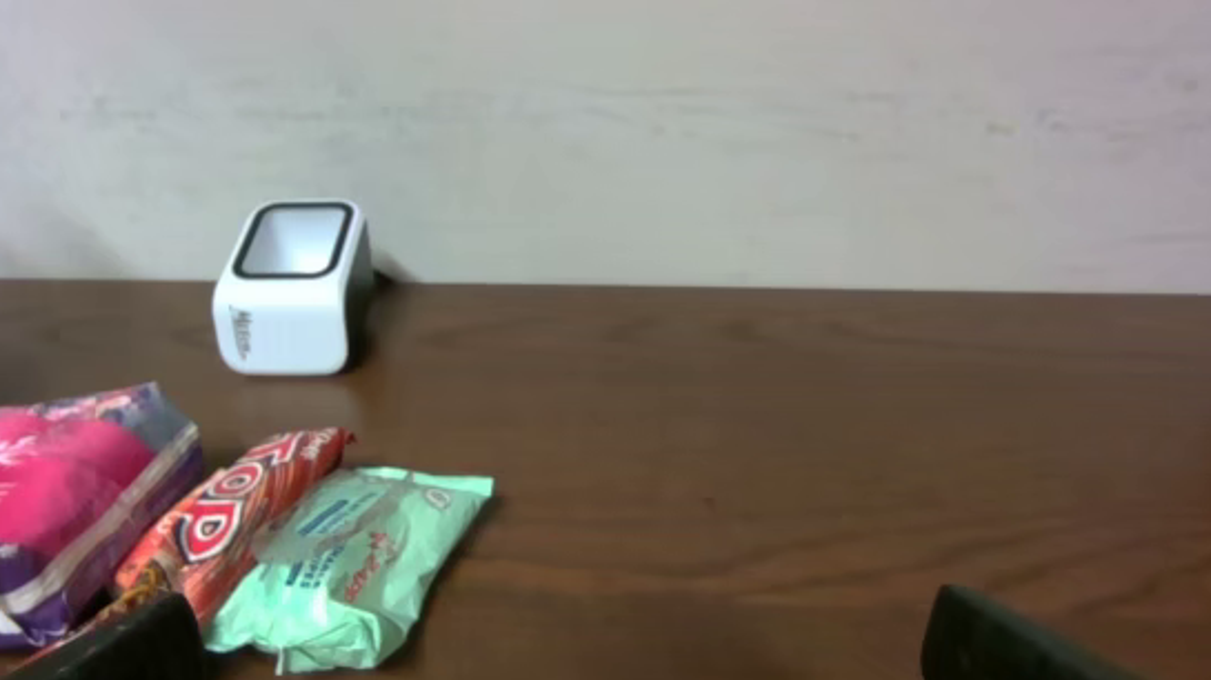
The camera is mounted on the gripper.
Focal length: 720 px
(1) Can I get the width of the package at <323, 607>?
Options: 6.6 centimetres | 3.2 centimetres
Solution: 6.6 centimetres
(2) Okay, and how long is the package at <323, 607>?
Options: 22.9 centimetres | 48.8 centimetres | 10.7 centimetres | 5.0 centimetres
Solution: 10.7 centimetres
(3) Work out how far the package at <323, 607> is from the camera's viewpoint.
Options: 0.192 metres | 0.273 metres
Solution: 0.273 metres
